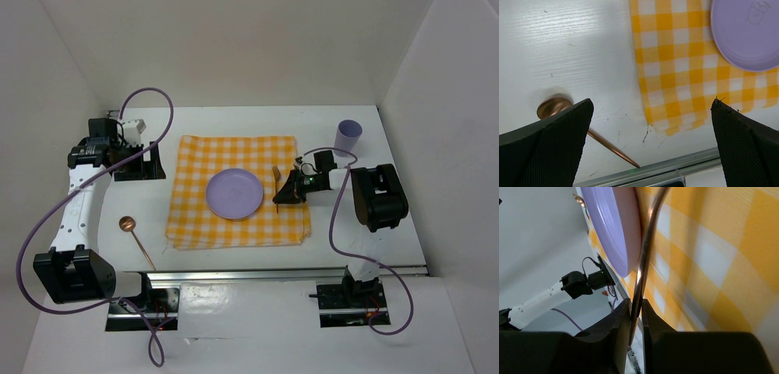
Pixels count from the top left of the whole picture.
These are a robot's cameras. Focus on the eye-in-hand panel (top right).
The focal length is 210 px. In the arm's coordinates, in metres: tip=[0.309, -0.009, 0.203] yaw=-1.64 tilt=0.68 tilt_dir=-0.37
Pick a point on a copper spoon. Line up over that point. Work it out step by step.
Copper spoon: pixel (554, 107)
Where the gripper would land: (627, 61)
Gap right in the picture: about -0.111 m
Gap up in the picture: about -0.063 m
Picture right, in the arm's axes = (cos(yaw), sin(yaw)) = (cos(-1.64), sin(-1.64)) = (-0.069, -0.998)
Picture up, in the arm's axes = (-sin(yaw), cos(yaw)) = (0.998, -0.069)
Move = gap right * picture right + gap up * picture up = -0.111 * (-0.069, -0.998) + (-0.063) * (0.998, -0.069) = (-0.055, 0.115) m
Target = tip + move = (0.309, -0.009) + (-0.055, 0.115) = (0.254, 0.106) m
Length of the move = sqrt((-0.055)^2 + 0.115^2) = 0.127 m
Lined up to begin with (within 0.02 m)? 0.127 >= 0.02, so no
